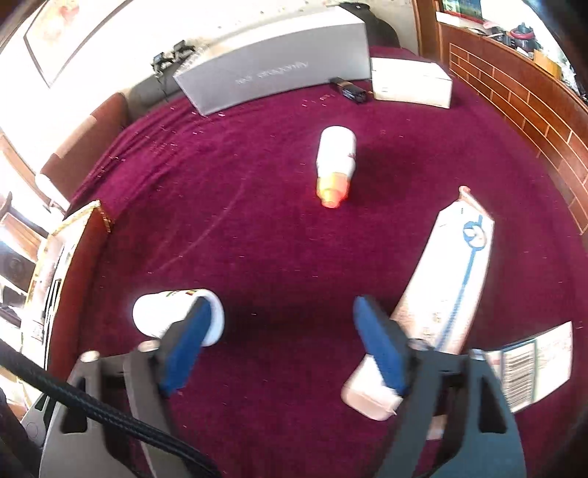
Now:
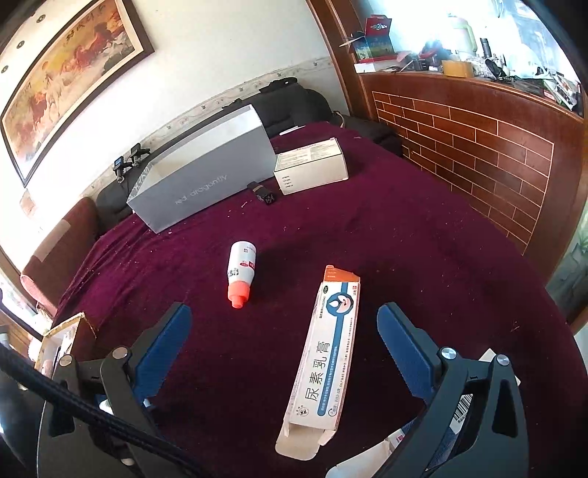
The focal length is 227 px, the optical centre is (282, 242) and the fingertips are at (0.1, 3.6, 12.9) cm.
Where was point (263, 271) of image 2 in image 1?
[359, 171]
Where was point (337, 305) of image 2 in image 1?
[472, 235]
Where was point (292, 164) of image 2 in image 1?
[392, 70]
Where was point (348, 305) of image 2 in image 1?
[482, 241]
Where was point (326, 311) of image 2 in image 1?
[461, 238]
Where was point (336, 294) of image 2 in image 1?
[470, 223]
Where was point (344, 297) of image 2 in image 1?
[479, 230]
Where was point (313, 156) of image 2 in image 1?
[416, 71]
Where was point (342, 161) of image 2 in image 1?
[449, 88]
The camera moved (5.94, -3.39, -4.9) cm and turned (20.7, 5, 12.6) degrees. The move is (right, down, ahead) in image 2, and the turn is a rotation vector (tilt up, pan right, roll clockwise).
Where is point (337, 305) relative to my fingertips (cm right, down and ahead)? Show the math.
In image 1: (472, 235)
Lens distortion: too large to triangulate
Depth ≈ 15.4 cm
Right of the camera ≈ 4.0 cm
Down from the camera ≈ 4.5 cm
From the fingertips = (right, down, depth) - fingertips = (4.0, 4.5, 15.4) - (0.1, 3.6, 12.9) = (3.9, 0.9, 2.5) cm
Between the fingers? no
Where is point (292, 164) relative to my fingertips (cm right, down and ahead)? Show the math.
In image 1: (392, 70)
Lens distortion: too large to triangulate
Depth ≈ 30.7 cm
Right of the camera ≈ 1.4 cm
Down from the camera ≈ -10.9 cm
From the fingertips = (right, down, depth) - fingertips = (1.4, -10.9, 30.7) - (0.1, 3.6, 12.9) = (1.3, -14.5, 17.8) cm
Between the fingers? no
